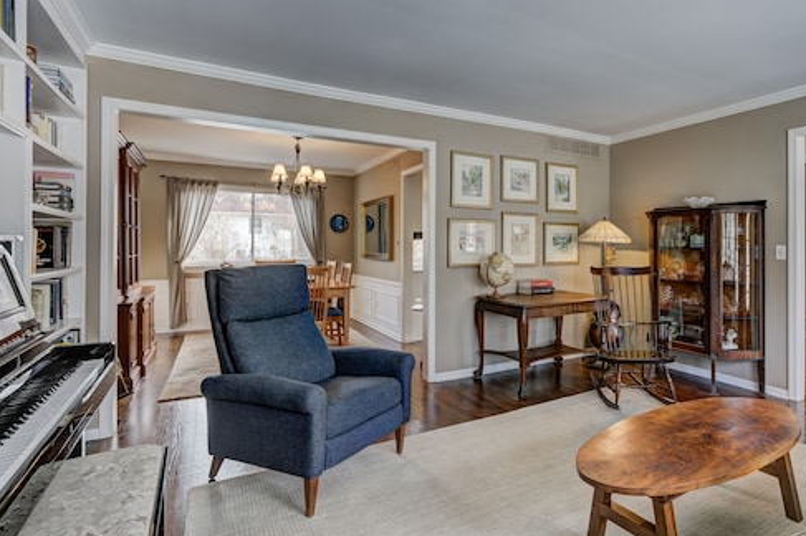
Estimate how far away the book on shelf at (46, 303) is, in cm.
256.6
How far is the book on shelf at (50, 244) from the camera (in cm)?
270.3
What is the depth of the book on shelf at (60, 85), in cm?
265.5
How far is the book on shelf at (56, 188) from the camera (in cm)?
269.7
